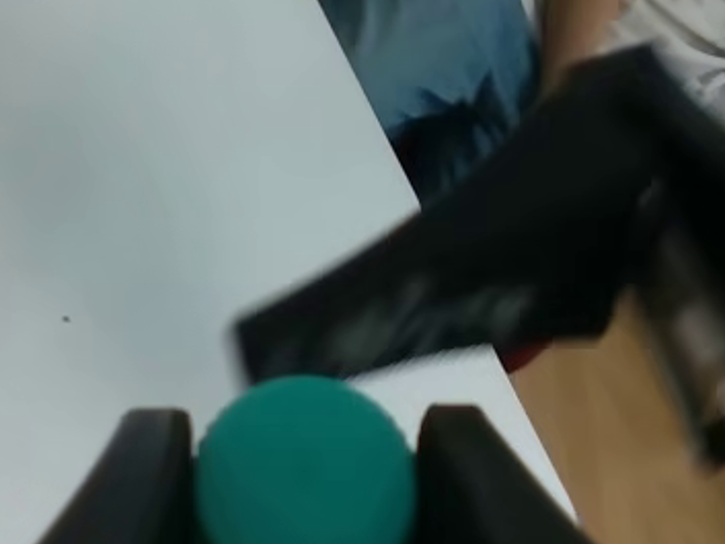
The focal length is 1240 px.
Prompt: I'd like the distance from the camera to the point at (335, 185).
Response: The camera is 60.9 centimetres from the point at (335, 185).

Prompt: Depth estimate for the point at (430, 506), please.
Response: Estimated at 11.1 centimetres.

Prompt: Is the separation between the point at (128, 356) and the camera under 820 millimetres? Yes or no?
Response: Yes

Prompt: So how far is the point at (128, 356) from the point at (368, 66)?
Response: Roughly 65.8 centimetres.

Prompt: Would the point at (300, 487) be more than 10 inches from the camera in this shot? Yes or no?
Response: No

